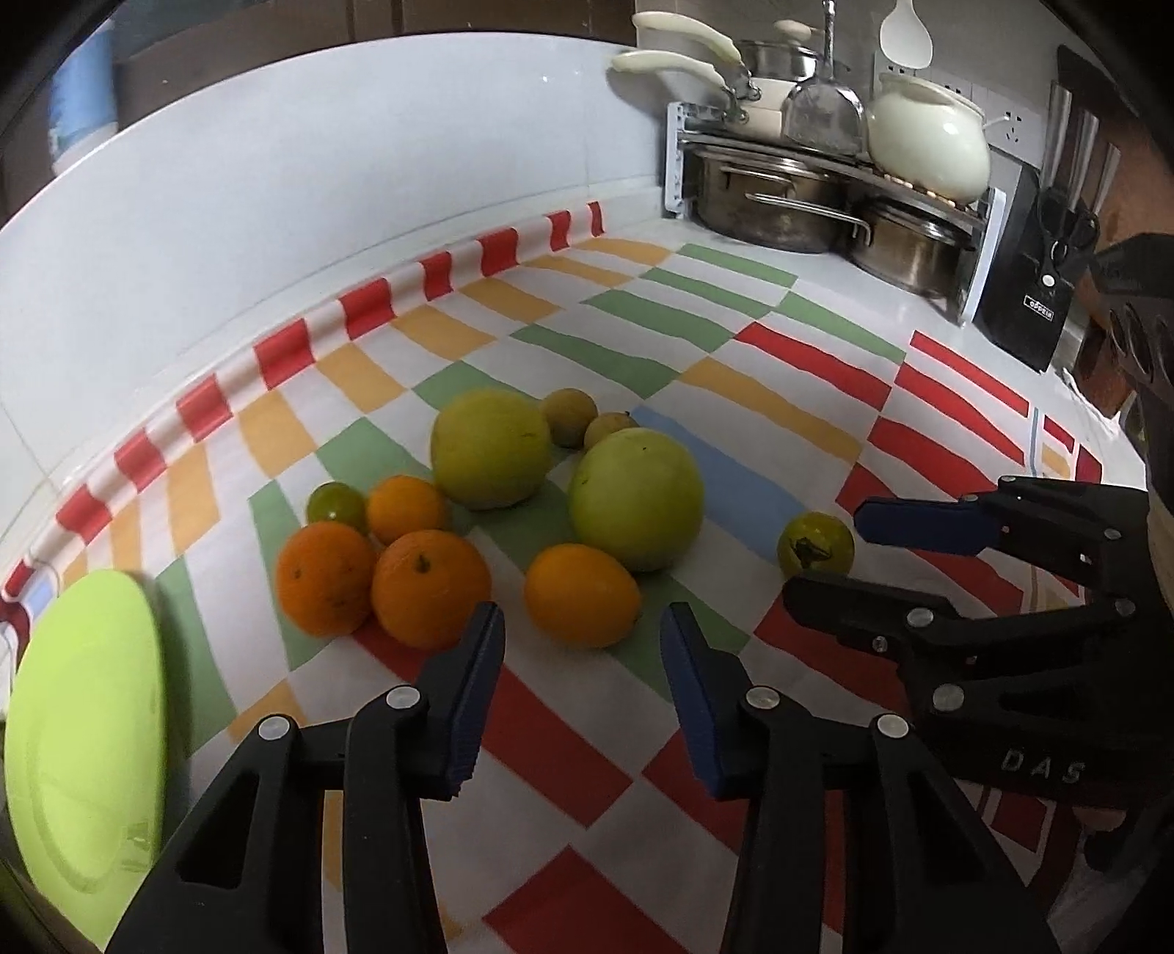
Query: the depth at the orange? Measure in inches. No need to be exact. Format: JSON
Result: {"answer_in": 5}
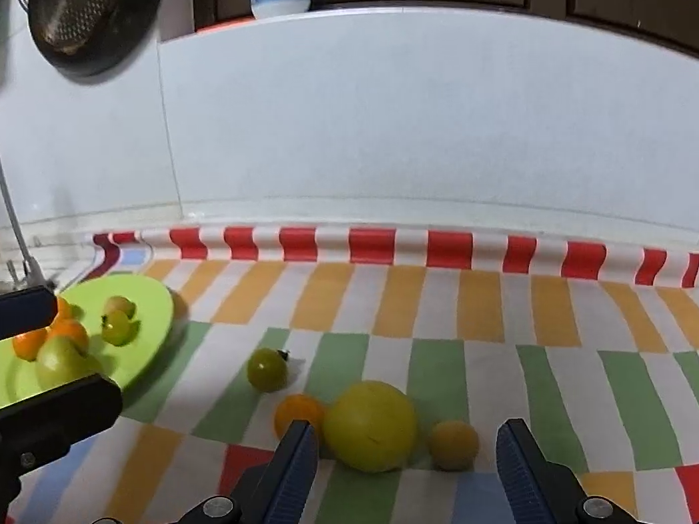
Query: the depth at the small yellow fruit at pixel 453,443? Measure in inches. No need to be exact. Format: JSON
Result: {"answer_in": 8}
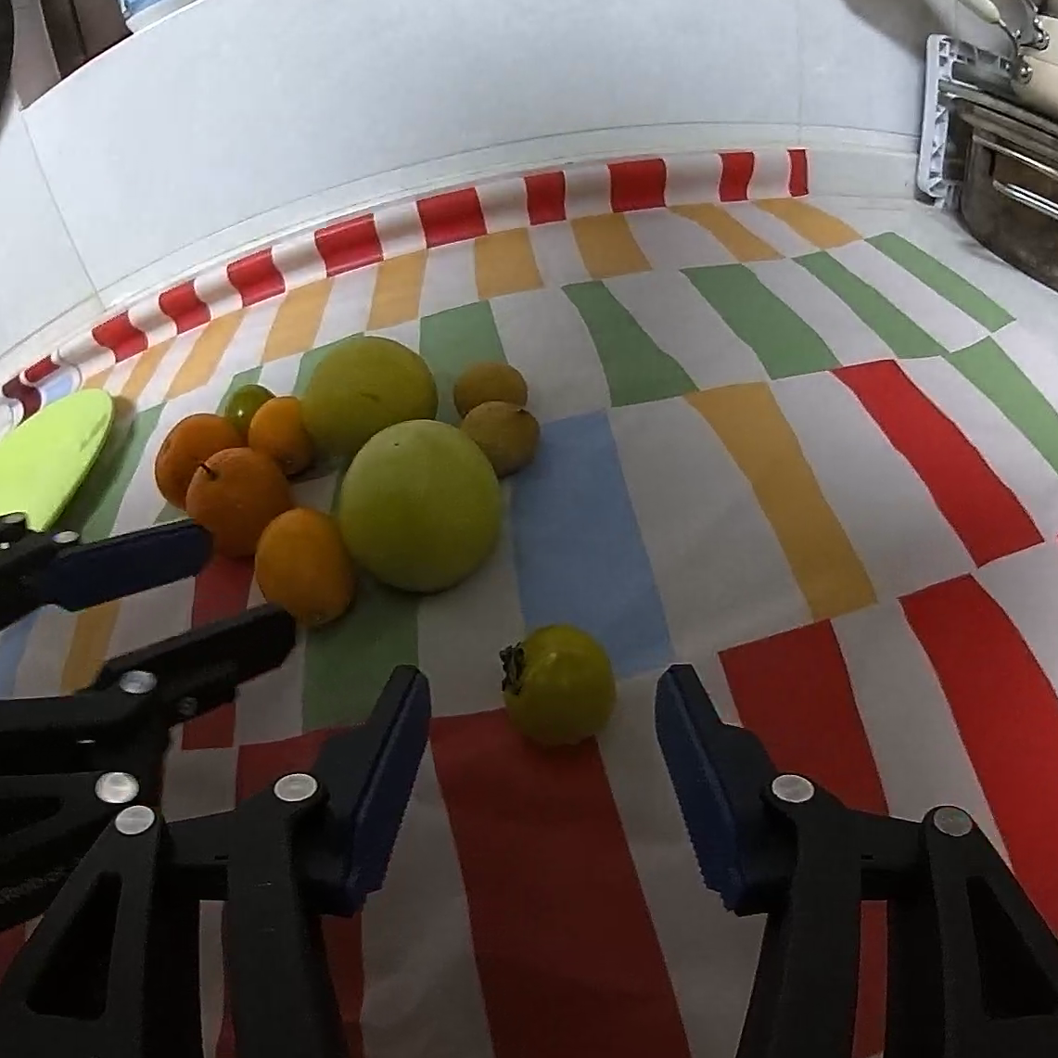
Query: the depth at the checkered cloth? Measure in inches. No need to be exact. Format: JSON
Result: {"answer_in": 6}
